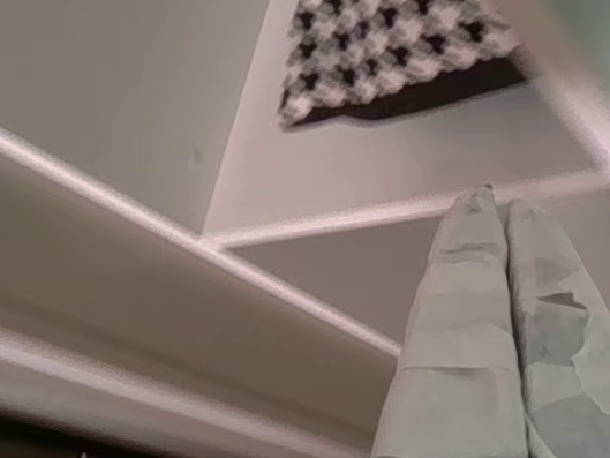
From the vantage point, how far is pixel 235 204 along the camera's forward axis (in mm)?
551

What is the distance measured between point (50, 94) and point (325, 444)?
0.360m

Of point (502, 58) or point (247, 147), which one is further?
point (247, 147)

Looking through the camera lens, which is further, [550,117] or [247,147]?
[247,147]

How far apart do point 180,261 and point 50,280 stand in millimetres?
96

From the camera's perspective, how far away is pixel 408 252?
28.88 inches

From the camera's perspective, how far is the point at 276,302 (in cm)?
63.1

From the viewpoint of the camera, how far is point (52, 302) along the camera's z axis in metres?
0.505

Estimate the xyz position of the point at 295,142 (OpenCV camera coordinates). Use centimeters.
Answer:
(-0.4, -6.0, 53.1)

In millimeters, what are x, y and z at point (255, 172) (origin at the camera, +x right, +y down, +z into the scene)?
(-33, -40, 549)

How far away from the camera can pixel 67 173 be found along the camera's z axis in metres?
0.501

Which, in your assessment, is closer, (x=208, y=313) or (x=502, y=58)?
(x=502, y=58)

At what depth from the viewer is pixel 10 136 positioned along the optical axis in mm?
480

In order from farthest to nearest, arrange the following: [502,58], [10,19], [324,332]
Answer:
[324,332]
[10,19]
[502,58]

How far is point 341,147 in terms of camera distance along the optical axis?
0.494 m

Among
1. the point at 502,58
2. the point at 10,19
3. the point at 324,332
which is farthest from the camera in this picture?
the point at 324,332

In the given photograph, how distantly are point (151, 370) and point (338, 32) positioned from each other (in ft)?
0.922

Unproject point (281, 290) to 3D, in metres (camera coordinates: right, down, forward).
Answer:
(-0.017, 0.050, 0.615)

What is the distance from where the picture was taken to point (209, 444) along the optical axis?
64.8 cm

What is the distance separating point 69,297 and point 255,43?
246mm

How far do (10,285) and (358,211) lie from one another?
8.55 inches

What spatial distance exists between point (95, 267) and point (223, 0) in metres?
0.227

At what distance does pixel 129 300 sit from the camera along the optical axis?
1.779ft
